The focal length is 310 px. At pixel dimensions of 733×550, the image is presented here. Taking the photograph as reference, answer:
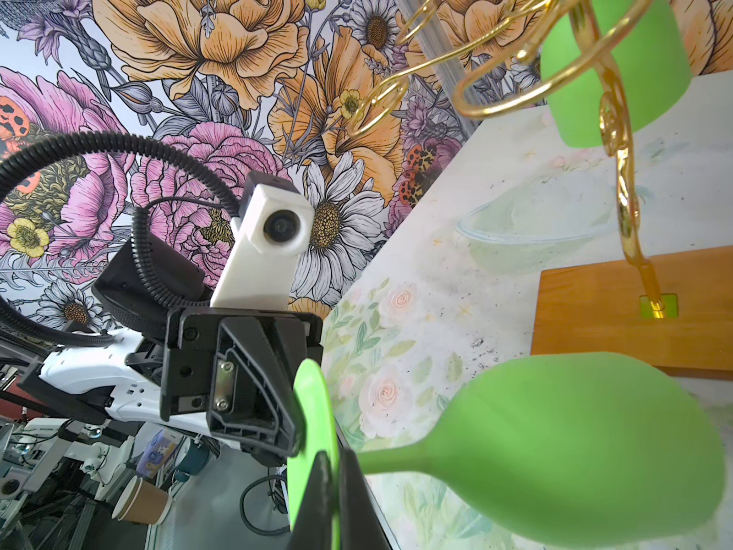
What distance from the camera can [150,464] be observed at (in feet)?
2.64

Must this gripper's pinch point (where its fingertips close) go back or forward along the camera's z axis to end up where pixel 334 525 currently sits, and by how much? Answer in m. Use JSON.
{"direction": "back", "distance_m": 0.020}

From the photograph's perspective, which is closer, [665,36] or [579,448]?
[579,448]

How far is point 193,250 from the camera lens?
0.63 meters

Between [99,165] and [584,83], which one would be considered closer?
[584,83]

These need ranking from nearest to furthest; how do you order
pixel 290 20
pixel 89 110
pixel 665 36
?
1. pixel 665 36
2. pixel 89 110
3. pixel 290 20

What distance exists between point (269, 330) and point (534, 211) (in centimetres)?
49.4

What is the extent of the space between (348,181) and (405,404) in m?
0.49

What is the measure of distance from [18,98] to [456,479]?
76.4 cm

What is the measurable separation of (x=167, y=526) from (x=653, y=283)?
99.2 centimetres

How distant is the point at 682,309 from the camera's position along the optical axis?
318 mm

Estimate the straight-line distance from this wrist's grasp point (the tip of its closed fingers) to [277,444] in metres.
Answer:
0.05

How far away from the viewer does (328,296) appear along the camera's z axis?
2.626ft

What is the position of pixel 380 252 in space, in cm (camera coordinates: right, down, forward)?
(2.9, -4.8, 75.7)

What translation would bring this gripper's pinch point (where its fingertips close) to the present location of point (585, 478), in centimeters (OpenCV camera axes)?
(8.9, 1.4, 2.6)

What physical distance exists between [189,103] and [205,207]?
179 millimetres

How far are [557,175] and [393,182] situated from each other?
1.187ft

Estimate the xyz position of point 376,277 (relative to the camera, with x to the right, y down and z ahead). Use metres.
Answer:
(0.018, 0.007, 0.706)

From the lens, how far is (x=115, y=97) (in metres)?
0.51

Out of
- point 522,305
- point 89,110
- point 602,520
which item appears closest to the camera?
point 602,520

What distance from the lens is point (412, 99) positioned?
2.516ft

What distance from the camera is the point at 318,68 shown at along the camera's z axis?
653 mm

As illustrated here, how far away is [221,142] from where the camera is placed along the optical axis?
23.77 inches

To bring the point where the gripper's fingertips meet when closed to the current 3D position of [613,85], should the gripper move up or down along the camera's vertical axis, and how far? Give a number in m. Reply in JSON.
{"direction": "up", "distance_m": 0.170}

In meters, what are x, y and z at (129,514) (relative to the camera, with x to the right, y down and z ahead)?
(-0.553, 0.521, 0.637)

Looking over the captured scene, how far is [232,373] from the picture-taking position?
0.527 ft

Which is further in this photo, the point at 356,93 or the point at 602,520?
the point at 356,93
